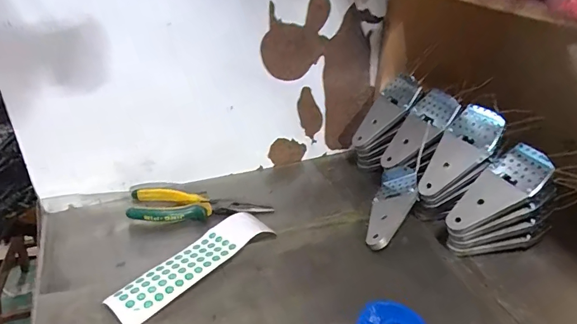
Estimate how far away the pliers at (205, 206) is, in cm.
57.4
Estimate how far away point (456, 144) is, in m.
0.554
